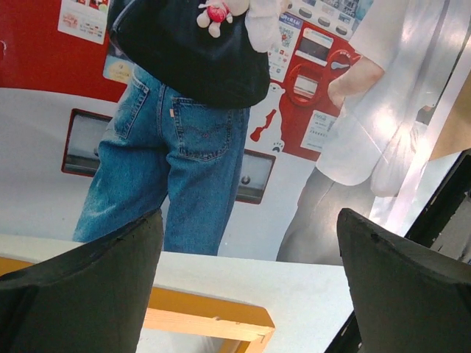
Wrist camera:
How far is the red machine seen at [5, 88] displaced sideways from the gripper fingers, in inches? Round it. 4 in to the left
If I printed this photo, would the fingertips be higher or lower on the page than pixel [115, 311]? higher
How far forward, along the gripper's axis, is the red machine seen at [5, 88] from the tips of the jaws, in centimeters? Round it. approx. 3 cm
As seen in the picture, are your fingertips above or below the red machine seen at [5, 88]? below
